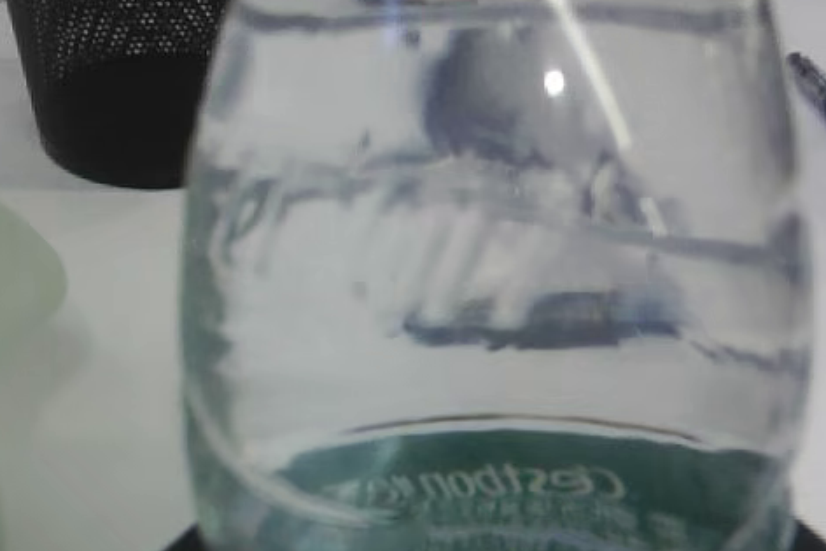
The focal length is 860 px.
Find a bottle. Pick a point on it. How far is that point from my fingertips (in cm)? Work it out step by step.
Where the fingertips would meet: at (495, 507), depth ≈ 12.0 cm
Bottle: at (496, 256), depth ≈ 27.0 cm
Forward = object depth - fingertip depth = 27.0 - 12.0 = 15.0 cm
Right of the fingertips ≈ 0.3 cm
Down from the fingertips ≈ -4.0 cm
Straight-line distance = sqrt(forward^2 + right^2 + down^2) = sqrt(15.0^2 + 0.3^2 + (-4.0)^2) = 15.5 cm
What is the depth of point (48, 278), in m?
0.234
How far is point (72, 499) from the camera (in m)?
0.184
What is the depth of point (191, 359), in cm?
21.9
